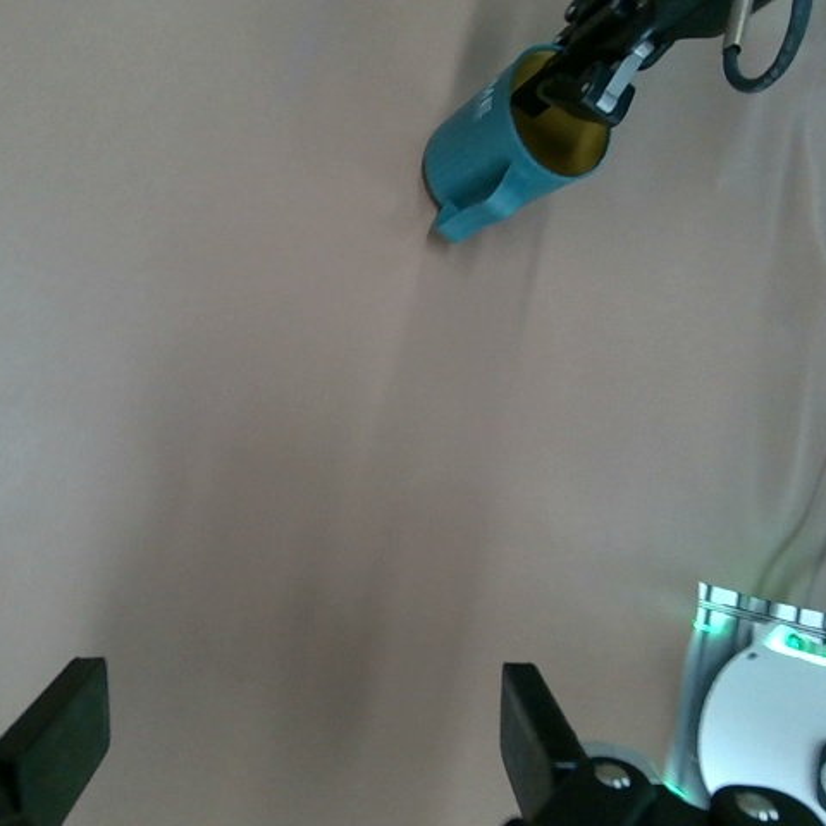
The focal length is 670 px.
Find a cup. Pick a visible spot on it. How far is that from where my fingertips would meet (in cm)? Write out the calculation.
Where the fingertips would meet: at (307, 672), depth ≈ 16.4 cm
Cup: at (494, 159), depth ≈ 39.6 cm
Ahead = object depth − fingertip depth = 39.6 − 16.4 = 23.2 cm
Right of the fingertips ≈ 9.7 cm
Down from the fingertips ≈ -21.8 cm
Total distance = √(ahead² + right² + down²) = √(23.2² + 9.7² + (-21.8)²) = 33.3 cm
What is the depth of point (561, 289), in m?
0.511
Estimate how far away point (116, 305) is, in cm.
38.2
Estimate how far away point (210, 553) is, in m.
0.396
